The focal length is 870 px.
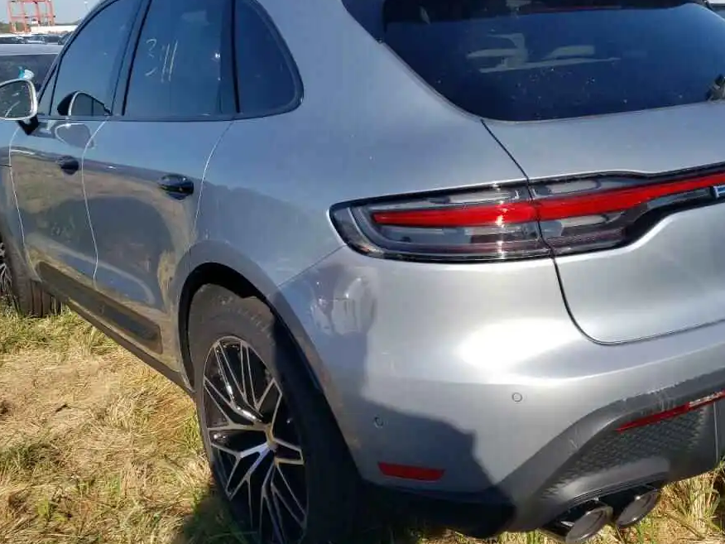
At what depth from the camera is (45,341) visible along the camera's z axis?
14.6ft

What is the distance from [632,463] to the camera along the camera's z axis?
1.79 meters

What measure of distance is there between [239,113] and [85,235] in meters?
1.15

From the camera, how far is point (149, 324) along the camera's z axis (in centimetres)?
292

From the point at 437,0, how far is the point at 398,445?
1.05m

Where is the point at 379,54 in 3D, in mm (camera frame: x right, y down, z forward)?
(41, -500, 2026)

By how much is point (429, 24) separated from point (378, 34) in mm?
122

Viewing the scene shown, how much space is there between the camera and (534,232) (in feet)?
5.56

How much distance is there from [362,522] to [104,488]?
1.19 m

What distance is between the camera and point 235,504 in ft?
8.53

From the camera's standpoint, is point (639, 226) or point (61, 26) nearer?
point (639, 226)

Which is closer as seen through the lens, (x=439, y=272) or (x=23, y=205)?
(x=439, y=272)

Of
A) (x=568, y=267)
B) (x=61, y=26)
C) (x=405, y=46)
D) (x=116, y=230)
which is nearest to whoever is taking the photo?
(x=568, y=267)

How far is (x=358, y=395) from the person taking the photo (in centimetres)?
185

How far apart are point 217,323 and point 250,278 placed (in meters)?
0.30

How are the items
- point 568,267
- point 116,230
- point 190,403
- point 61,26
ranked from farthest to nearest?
point 61,26 > point 190,403 > point 116,230 > point 568,267

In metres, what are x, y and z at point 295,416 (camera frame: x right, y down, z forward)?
(-0.16, 0.35, 2.10)

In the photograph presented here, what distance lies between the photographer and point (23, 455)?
10.6 feet

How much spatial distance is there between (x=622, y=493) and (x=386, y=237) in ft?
2.66

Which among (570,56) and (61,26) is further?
(61,26)

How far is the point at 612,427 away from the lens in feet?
5.54

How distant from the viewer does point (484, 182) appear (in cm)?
170

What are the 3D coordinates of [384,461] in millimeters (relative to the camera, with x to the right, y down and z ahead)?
(47, 410, 1864)
